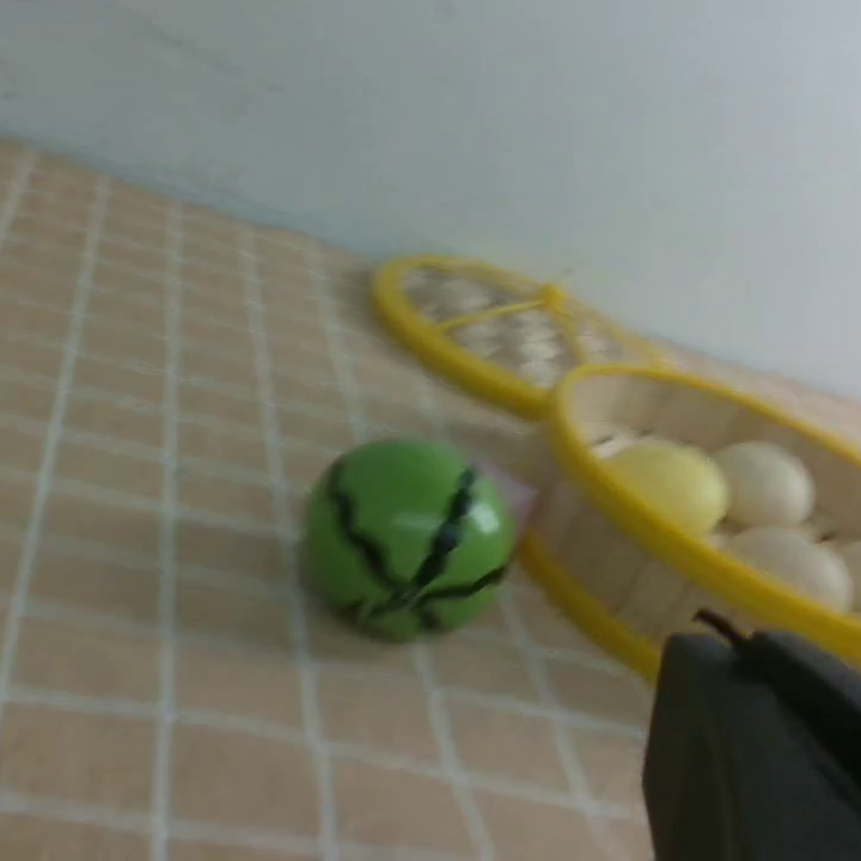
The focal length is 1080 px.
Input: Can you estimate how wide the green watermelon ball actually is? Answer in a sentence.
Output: I'd say 7.5 cm.
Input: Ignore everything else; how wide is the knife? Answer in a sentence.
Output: I can't tell, because I don't see any knife.
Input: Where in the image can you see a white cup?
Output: This photo doesn't show any white cup.
